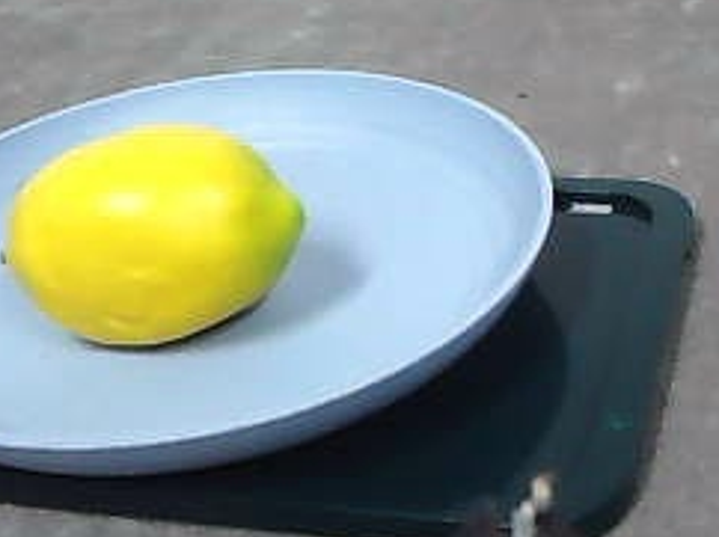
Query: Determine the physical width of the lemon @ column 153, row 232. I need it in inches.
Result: 2.9 in wide.
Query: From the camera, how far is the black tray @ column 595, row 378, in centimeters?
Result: Looks like 34.7 cm.
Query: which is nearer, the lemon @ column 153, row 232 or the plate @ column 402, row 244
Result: Closer: the lemon
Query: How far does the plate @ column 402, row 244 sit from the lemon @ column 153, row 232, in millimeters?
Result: 83 mm
